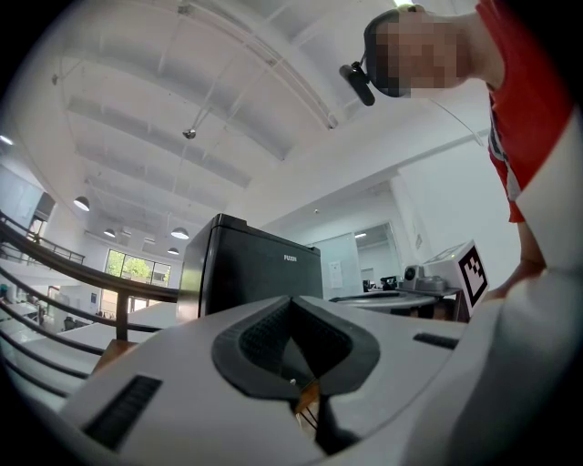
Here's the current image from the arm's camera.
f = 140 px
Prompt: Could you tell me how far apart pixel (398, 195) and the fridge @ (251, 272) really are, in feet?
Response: about 10.2 ft

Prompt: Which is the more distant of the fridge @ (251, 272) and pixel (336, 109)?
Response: pixel (336, 109)

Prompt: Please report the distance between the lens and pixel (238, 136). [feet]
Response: about 7.2 ft

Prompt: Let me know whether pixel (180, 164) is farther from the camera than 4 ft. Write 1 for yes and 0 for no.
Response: 1

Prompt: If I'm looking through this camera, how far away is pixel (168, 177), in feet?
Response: about 10.0 ft

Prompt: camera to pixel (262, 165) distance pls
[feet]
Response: about 10.6 ft

